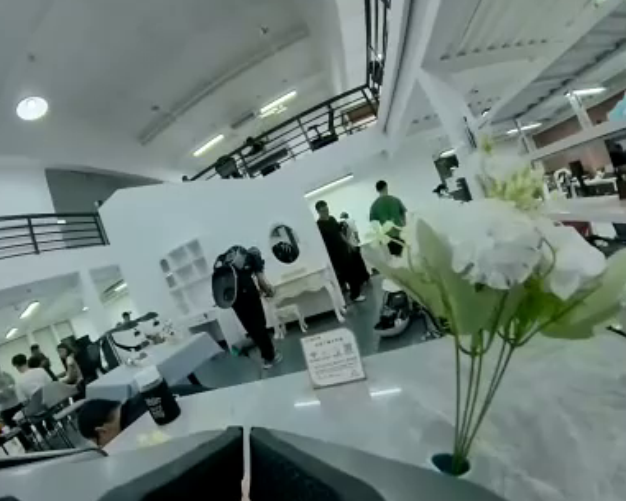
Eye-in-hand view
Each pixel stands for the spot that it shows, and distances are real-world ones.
distance from the point at x=158, y=311 to the point at x=135, y=278 is roughly 0.77 m
The camera sees the point at x=50, y=130 at a depth of 3.18 m.
Of the point at x=308, y=127 and the point at x=158, y=311, the one with the larger depth is the point at x=308, y=127.
Weighing the point at x=101, y=245 against the point at x=99, y=408 for camera distance, the nearer is the point at x=99, y=408.
In this image, the depth of the point at x=285, y=127 is roughly 5.14 m.
By my estimate, the point at x=135, y=278 is 3.73 m from the camera.
The direct distance between the point at x=99, y=408 and the point at x=50, y=130 works out to 5.91 m.
